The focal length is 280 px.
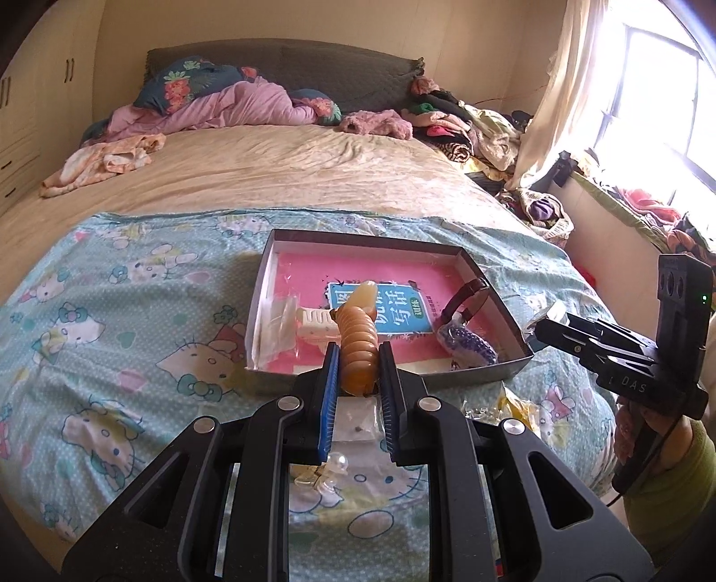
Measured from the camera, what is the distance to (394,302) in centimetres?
34.2

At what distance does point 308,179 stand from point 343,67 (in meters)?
1.57

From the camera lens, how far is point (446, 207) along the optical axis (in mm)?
688

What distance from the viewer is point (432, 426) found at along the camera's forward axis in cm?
7.0

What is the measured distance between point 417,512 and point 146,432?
0.23 meters

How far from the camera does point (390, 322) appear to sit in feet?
1.04

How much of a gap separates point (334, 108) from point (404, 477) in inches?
64.63

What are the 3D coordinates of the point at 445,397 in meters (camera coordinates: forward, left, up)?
(0.259, -0.090, -0.116)

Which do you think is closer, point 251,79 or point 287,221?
point 287,221

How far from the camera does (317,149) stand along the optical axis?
899mm

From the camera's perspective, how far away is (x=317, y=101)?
49.92 inches

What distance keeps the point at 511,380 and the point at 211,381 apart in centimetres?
32.8

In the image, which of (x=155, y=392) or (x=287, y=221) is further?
(x=287, y=221)

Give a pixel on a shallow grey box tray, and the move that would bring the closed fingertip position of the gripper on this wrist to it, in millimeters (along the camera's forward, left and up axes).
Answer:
[358, 237], offset (263, -2, 104)

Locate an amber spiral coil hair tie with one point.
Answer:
[356,334]

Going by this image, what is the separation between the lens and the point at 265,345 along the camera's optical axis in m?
0.25

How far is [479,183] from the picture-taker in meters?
1.64

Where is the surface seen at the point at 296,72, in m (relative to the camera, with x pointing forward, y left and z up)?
(1.480, 0.430, 1.496)

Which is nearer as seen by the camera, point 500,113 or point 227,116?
point 227,116
